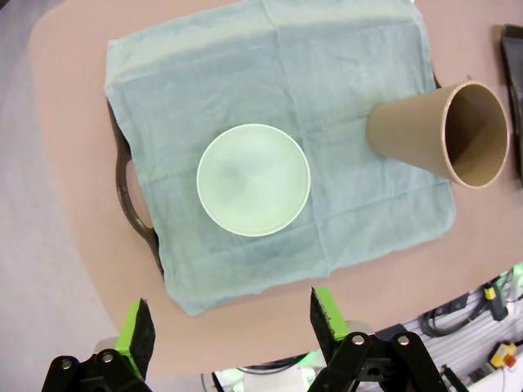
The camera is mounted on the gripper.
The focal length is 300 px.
[INFO] the teal mat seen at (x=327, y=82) camera range (centimetres): 31.9
[INFO] the mint green bowl breadth (centimetres): 11.5
[INFO] the brown cup/the covered tray farther from lens: covered tray
